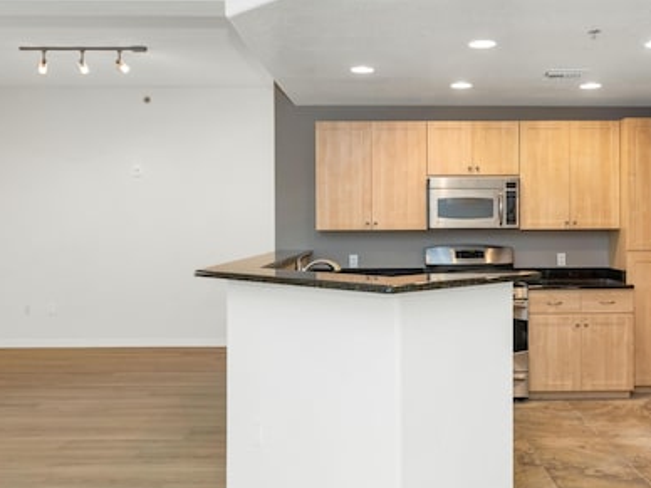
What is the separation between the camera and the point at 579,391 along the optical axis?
17.2 ft

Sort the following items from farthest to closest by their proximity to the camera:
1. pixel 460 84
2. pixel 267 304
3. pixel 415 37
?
pixel 460 84 > pixel 415 37 > pixel 267 304

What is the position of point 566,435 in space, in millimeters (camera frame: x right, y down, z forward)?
(1587, 1263, 4298)

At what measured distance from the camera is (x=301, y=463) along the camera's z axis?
287cm

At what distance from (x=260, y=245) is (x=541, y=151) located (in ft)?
11.0

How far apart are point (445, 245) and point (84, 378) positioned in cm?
349

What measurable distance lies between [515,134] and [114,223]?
14.9 ft

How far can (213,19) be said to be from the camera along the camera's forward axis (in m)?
4.84

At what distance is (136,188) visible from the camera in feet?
25.4

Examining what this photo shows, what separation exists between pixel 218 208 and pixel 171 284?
99cm

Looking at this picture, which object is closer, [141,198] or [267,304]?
[267,304]

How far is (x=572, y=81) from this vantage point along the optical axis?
479cm

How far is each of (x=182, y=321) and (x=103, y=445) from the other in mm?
3364

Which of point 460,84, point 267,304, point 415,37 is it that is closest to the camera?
point 267,304

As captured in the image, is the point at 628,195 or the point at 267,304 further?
the point at 628,195

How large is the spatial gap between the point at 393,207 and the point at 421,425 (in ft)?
11.2

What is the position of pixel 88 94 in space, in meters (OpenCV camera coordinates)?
(-2.60, -1.65, 7.74)

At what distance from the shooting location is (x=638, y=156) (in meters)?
5.47

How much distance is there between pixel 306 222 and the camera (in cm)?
632

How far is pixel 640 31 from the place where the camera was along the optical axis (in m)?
3.45

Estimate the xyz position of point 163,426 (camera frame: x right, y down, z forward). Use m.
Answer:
(-1.10, 1.25, 4.74)

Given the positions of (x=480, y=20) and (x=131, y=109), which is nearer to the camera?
(x=480, y=20)

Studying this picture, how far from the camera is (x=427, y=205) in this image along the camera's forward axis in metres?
5.77
